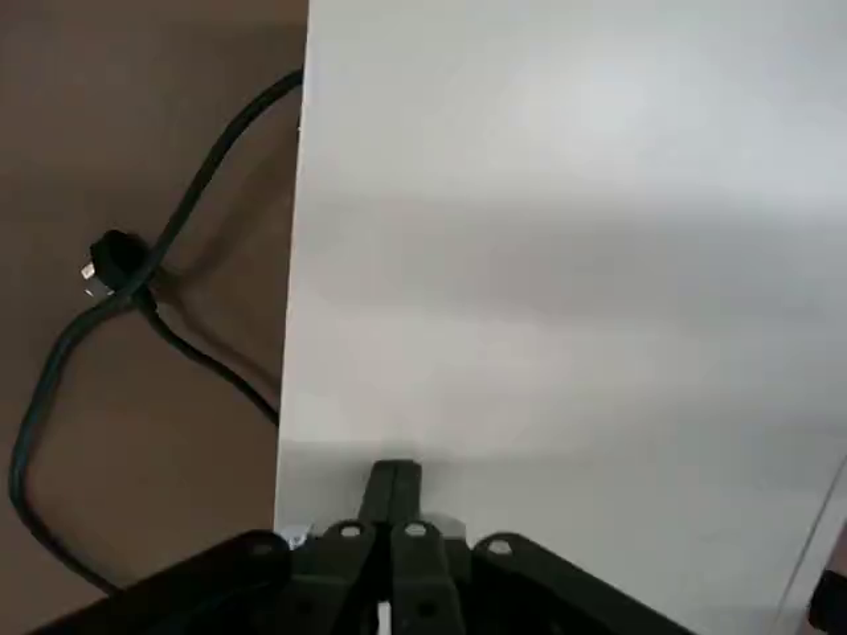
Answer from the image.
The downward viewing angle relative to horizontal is 72°.
